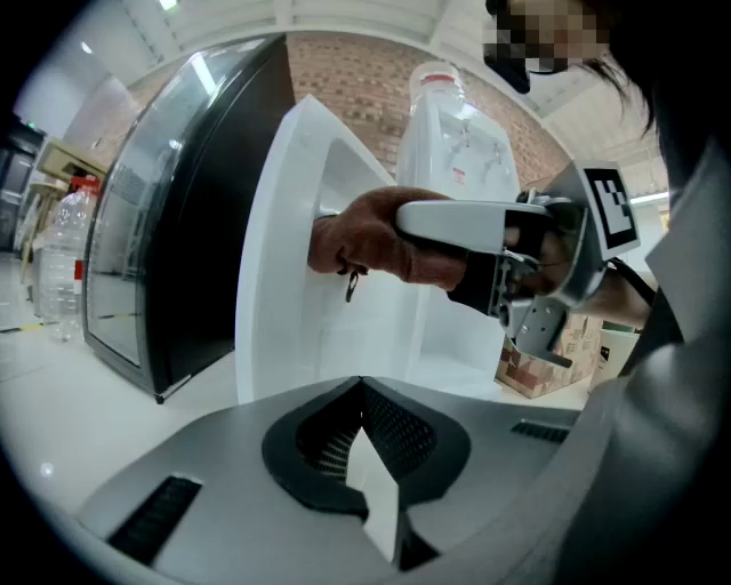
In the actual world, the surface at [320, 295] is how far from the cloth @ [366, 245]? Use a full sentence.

The estimated distance from the cloth @ [366, 245] to the surface at [320, 295] is 6.8 cm.

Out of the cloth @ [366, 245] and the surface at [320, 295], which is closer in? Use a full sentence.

Checking the cloth @ [366, 245] against the surface at [320, 295], the one with less depth is the cloth @ [366, 245].

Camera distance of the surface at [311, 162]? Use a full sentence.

The camera's distance to the surface at [311, 162] comes out to 9.9 cm.

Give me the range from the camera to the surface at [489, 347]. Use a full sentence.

In this image, the depth of the surface at [489, 347] is roughly 39.9 cm.

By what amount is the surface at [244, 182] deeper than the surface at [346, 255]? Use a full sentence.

The distance from the camera to the surface at [244, 182] minus the distance to the surface at [346, 255] comes out to 25.8 cm.

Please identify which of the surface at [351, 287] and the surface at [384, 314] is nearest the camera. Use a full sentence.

Between the surface at [351, 287] and the surface at [384, 314], the one closer to the camera is the surface at [351, 287].

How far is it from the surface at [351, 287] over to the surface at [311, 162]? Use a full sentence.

The straight-line distance between the surface at [351, 287] and the surface at [311, 162] is 13.1 cm.

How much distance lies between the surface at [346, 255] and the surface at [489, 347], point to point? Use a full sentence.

Measured point to point, the surface at [346, 255] and the surface at [489, 347] are 48.2 cm apart.

